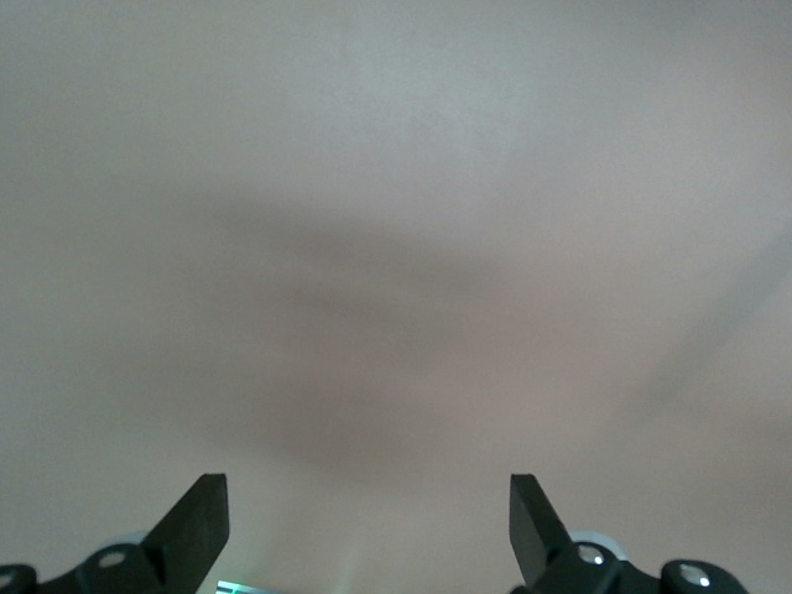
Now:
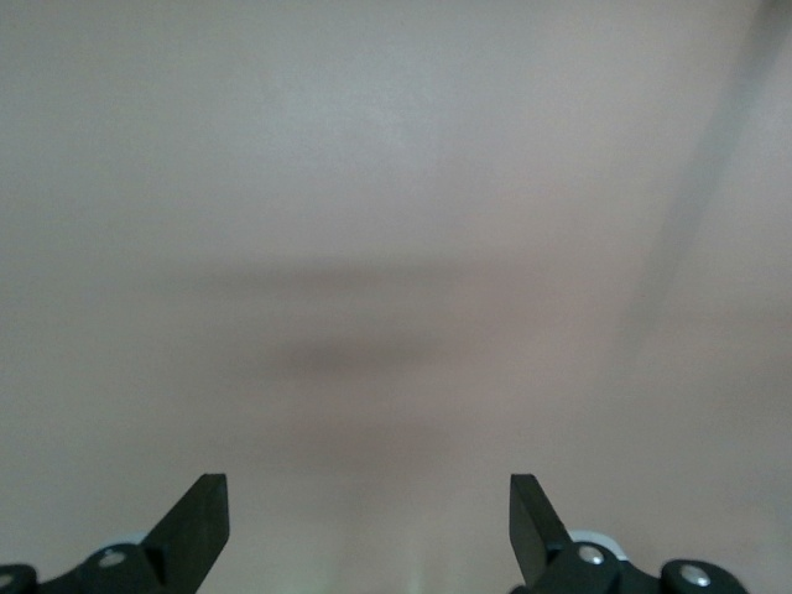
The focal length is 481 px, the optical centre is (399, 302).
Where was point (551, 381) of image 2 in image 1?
[541, 434]
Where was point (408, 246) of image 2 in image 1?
[442, 258]
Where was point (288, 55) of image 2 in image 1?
[379, 19]
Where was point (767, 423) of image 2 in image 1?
[738, 534]
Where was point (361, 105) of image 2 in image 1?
[439, 97]
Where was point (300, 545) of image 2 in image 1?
[239, 521]
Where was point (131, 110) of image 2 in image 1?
[193, 27]
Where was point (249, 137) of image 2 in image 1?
[310, 95]
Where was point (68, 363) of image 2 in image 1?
[51, 274]
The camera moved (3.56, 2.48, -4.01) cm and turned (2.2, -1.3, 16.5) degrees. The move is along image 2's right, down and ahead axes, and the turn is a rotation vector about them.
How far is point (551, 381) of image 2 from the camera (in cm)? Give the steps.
Same point in image 1: (541, 434)
Lens distortion: small
Corrected for the turn = (541, 434) rotated by (-2.2, 1.3, -16.5) degrees = (589, 407)
Disparity in x = 589 - 551 = 38 px
Pixels from centre = 589 - 399 = 190 px
Depth = (focal length * move right - pixels from centre * move ahead) / disparity = (481 * 3.56 - 190 * (-4.01)) / 38 = (1712.36 - (-761.9)) / 38 = 2474.26 / 38 = 65.1 cm
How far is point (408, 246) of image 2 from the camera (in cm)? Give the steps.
Same point in image 1: (442, 258)
Lens distortion: small
Corrected for the turn = (442, 258) rotated by (-2.2, 1.3, -16.5) degrees = (441, 264)
Disparity in x = 441 - 408 = 33 px
Pixels from centre = 441 - 399 = 42 px
Depth = (focal length * move right - pixels from centre * move ahead) / disparity = (481 * 3.56 - 42 * (-4.01)) / 33 = (1712.36 - (-168.42)) / 33 = 1880.78 / 33 = 57.0 cm
